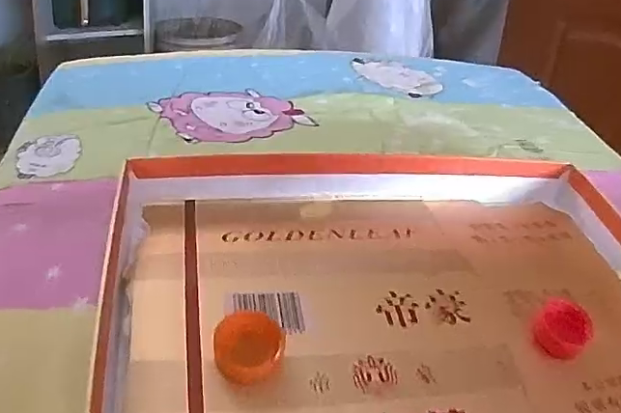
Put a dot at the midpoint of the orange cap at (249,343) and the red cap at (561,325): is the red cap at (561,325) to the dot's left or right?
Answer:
right
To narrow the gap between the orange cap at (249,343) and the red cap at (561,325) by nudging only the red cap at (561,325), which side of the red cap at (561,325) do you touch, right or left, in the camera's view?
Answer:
right
